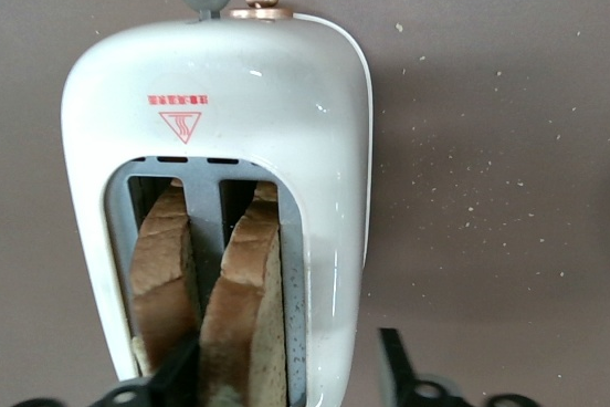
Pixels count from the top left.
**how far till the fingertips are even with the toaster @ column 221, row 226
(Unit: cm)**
About 2.6 centimetres.

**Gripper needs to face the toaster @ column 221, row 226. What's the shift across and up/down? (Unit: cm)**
Left: 3.2 centimetres / up: 4.2 centimetres.

